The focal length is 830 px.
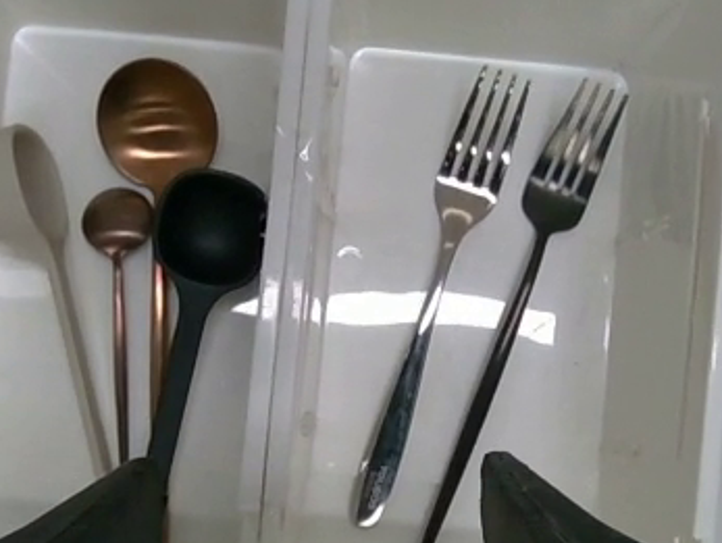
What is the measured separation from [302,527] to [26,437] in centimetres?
12.2

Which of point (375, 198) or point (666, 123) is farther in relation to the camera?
point (375, 198)

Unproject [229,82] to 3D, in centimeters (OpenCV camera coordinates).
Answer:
(-5.6, -7.9, 36.0)

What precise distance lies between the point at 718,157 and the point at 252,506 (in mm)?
188

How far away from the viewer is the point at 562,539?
3.78 inches

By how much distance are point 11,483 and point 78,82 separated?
172mm

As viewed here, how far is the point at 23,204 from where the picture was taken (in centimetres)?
31.0

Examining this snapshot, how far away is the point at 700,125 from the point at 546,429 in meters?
0.13

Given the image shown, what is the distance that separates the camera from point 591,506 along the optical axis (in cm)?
33.6

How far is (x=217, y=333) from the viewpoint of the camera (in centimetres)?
34.2

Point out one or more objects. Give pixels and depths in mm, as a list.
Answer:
- containers [300, 113]: 266 mm
- black fork [560, 190]: 348 mm
- silver fork [471, 194]: 349 mm

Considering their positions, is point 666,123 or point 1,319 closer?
point 666,123

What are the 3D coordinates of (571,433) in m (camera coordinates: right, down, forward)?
(0.088, 0.068, 0.340)

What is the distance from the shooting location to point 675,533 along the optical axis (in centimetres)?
26.5

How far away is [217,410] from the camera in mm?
338

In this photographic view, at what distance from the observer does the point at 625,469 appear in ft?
1.03

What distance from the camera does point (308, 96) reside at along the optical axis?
26.8 centimetres
